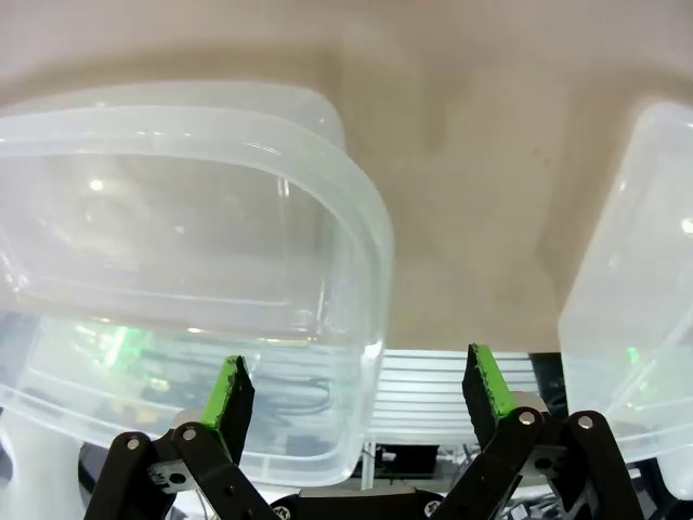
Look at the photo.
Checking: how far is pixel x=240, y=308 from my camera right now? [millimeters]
245 mm.
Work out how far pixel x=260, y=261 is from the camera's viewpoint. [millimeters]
219 mm.
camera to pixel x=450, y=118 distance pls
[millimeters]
158 mm.
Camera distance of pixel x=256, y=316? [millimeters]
249 mm.
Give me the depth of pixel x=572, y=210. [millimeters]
182 mm.
